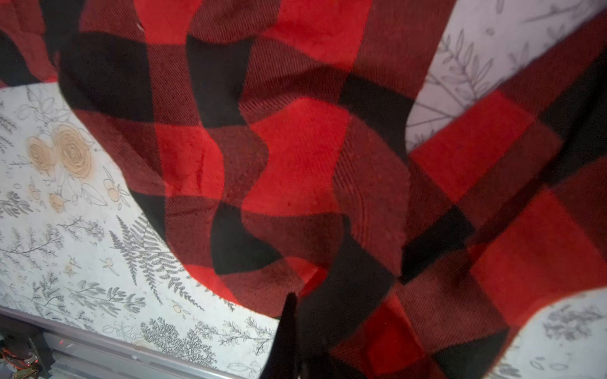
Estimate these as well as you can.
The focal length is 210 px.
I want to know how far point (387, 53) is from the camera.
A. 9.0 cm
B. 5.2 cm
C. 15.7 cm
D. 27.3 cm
A

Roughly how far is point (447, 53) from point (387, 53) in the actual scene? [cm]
2.4 cm

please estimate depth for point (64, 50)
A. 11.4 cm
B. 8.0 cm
A

